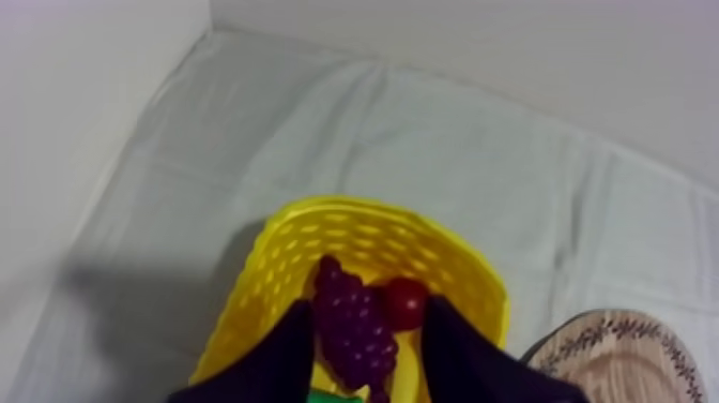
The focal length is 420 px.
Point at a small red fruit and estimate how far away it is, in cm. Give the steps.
Position in the image: (404, 302)
Endpoints: (401, 276), (410, 329)
Apparent size = √((410 - 401)² + (329 - 276)²) = 54 px
True size ≈ 4.6 cm
Distance from the camera = focal length · true size / apparent size = 420 · 4.6 / 54 = 35.8 cm
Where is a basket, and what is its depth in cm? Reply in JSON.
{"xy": [269, 268], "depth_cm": 29.7}
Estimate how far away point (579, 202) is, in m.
0.440
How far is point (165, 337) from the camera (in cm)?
33.6
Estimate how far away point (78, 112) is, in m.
0.329
